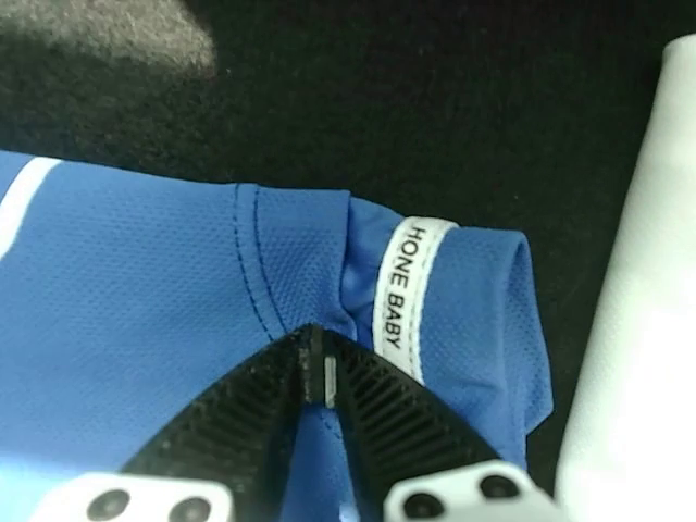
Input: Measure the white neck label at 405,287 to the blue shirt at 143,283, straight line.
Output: 6.5 centimetres
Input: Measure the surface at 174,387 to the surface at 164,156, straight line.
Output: 6.2 centimetres
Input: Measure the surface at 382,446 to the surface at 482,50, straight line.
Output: 10.7 centimetres
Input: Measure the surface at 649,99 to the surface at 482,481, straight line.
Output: 11.9 centimetres
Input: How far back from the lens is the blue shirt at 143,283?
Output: 12.3 centimetres
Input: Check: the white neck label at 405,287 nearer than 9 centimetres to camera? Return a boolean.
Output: false
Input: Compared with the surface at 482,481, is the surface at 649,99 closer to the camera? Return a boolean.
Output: false
